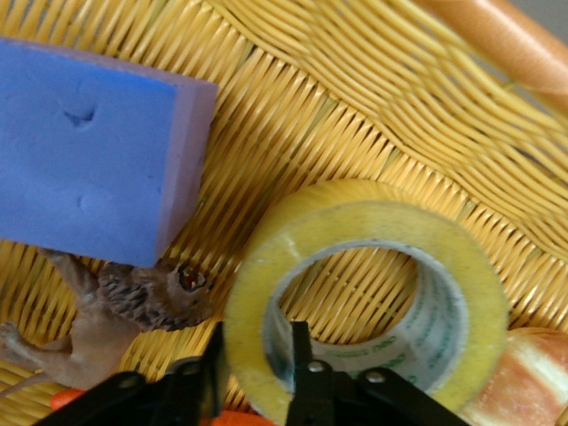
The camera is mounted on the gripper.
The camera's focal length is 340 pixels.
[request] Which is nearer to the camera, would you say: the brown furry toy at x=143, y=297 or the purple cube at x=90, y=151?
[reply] purple cube
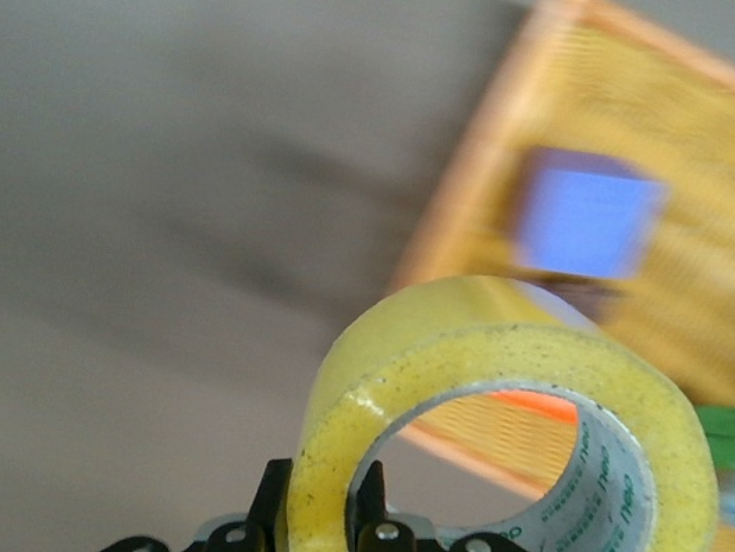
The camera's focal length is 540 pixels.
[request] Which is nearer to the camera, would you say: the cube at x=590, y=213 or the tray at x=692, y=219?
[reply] cube
